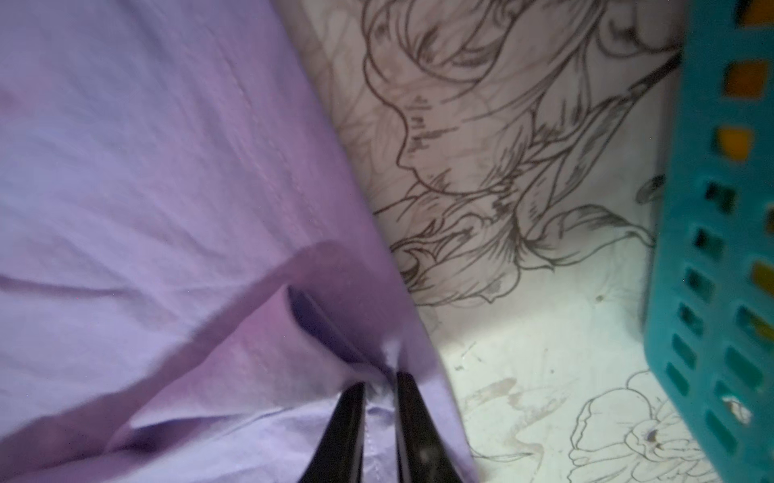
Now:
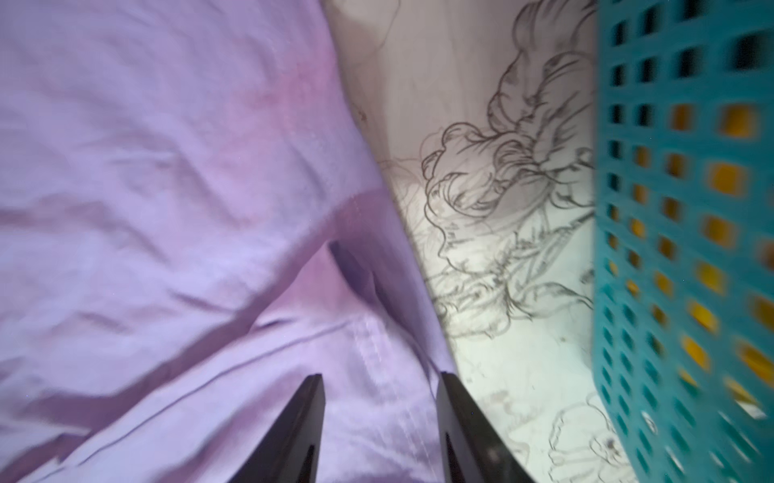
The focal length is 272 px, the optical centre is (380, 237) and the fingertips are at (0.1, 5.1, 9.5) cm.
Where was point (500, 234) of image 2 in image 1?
[505, 116]
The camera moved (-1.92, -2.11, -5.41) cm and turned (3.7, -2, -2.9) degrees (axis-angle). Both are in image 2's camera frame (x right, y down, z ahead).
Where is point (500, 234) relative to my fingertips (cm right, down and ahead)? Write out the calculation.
Match in image 1: (505, 116)
Lens distortion: small
With the camera's turn undone = (505, 116) rotated by (-3.7, 2, 2.9) degrees = (519, 141)
Disparity in y = 141 - 234 = -93 px
Pixels from centre = 141 - 237 = -96 px
Depth = (focal length · move down - pixels from centre · move ahead) / disparity = (272 · (-2.11) - (-96) · (-5.41)) / (-93) = (-573.92 - 519.36) / (-93) = -1093.28 / (-93) = 11.8 cm
Right of the camera = (x - centre x) · depth / focal length = (500 - 380) · 11.8 / 272 = 5.2 cm
Down from the camera = (y - centre y) · depth / focal length = (234 - 237) · 11.8 / 272 = -0.1 cm
From the fingertips = (right, down, depth) - fingertips = (5.2, -0.1, 11.8) - (0.1, 5.1, 9.5) = (5.1, -5.2, 2.3) cm
If I closed now, would that point be between the fingertips? no
